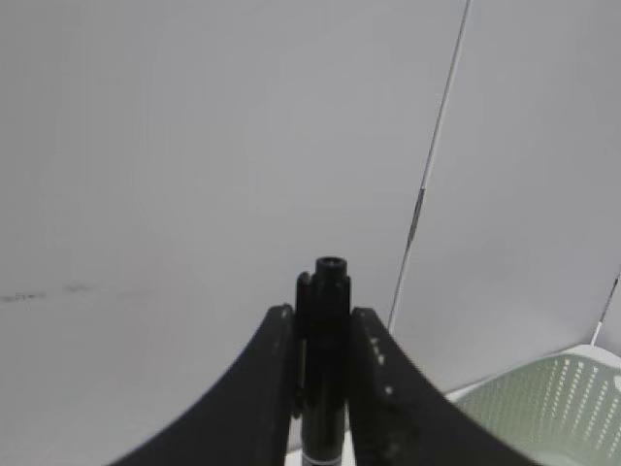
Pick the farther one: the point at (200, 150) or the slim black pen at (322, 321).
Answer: the point at (200, 150)
